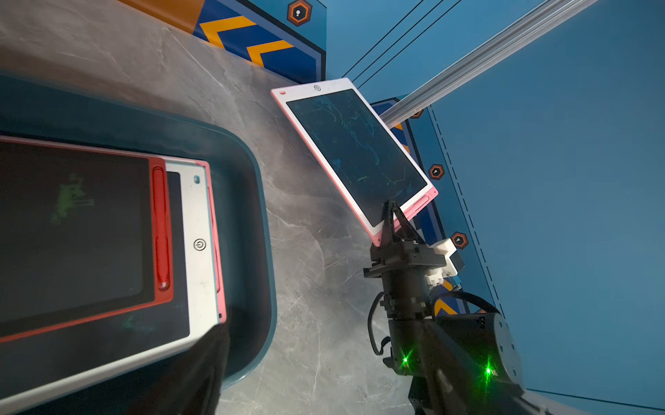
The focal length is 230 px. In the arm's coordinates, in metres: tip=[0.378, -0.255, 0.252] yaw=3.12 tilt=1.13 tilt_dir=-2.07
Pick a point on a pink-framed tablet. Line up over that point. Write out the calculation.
Pink-framed tablet: at (368, 165)
Spot straight below the gripper: (177, 332)
Gap right in the picture: about 0.203 m
Gap up in the picture: about 0.233 m
Picture right, in the arm's axes = (cos(yaw), sin(yaw)) = (cos(3.12), sin(3.12)) = (-1.000, 0.022)
Picture up, in the arm's axes = (-sin(yaw), cos(yaw)) = (-0.022, -1.000)
Move = gap right * picture right + gap up * picture up = 0.203 * (-1.000, 0.022) + 0.233 * (-0.022, -1.000) = (-0.208, -0.229) m
Target = tip + move = (0.378, -0.255) + (-0.208, -0.229) = (0.170, -0.484) m
Length of the move = sqrt((-0.208)^2 + (-0.229)^2) = 0.309 m
Lined up to begin with (within 0.02 m)? 0.309 >= 0.02, so no
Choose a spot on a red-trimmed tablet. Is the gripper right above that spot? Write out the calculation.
Red-trimmed tablet: at (86, 254)
Spot straight below the gripper: (177, 332)
Gap right in the picture: about -0.085 m
Gap up in the picture: about 0.056 m
Picture right, in the arm's axes = (cos(yaw), sin(yaw)) = (cos(3.12), sin(3.12)) = (-1.000, 0.022)
Picture up, in the arm's axes = (-sin(yaw), cos(yaw)) = (-0.022, -1.000)
Move = gap right * picture right + gap up * picture up = -0.085 * (-1.000, 0.022) + 0.056 * (-0.022, -1.000) = (0.084, -0.058) m
Target = tip + move = (0.378, -0.255) + (0.084, -0.058) = (0.462, -0.313) m
Length of the move = sqrt(0.084^2 + (-0.058)^2) = 0.102 m
Lined up (within 0.02 m)? 0.102 >= 0.02, so no
